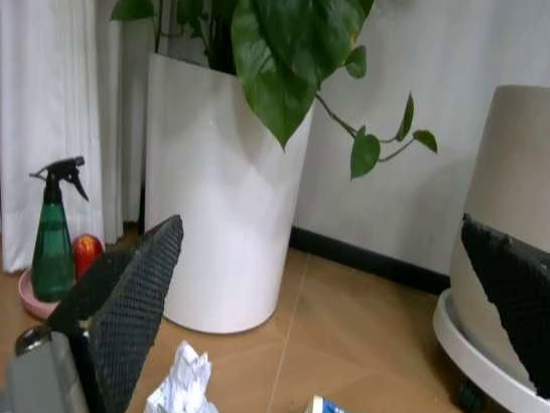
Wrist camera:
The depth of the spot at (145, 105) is ninety-seven centimetres.
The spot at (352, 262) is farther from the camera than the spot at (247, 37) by sixty-one centimetres.
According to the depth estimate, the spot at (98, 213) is eighty-one centimetres from the camera.
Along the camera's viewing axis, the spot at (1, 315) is sixty-four centimetres out.
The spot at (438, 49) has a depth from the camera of ninety-six centimetres.
